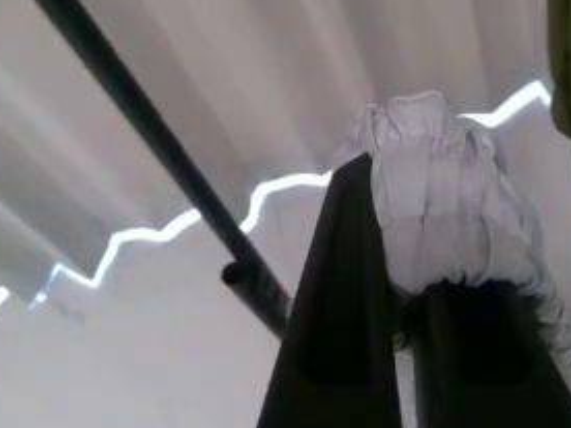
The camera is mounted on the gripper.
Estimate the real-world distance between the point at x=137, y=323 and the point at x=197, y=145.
It's about 1.4 ft.
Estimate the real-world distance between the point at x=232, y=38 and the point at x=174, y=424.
It's about 2.6 ft.
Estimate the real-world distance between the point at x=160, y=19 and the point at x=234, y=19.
It's about 0.4 ft.
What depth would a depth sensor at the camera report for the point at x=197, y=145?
Somewhere near 4.7 ft.
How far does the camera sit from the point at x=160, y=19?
The point at x=160, y=19 sits about 3.9 ft away.
